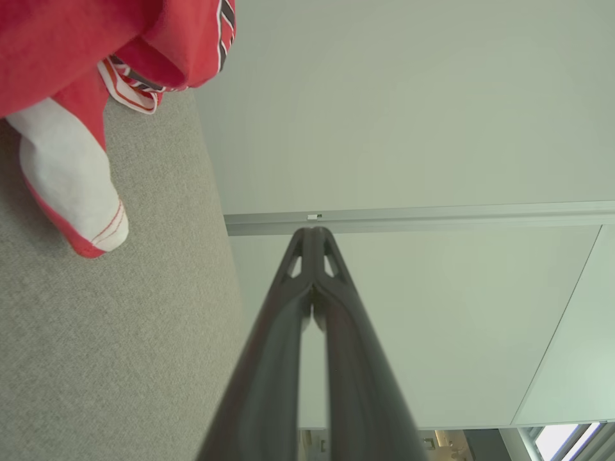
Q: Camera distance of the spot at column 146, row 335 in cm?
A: 24.0
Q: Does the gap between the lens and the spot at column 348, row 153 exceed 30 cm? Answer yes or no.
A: yes
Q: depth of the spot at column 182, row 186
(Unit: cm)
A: 30.2
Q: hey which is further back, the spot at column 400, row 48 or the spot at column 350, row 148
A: spot at column 350, row 148
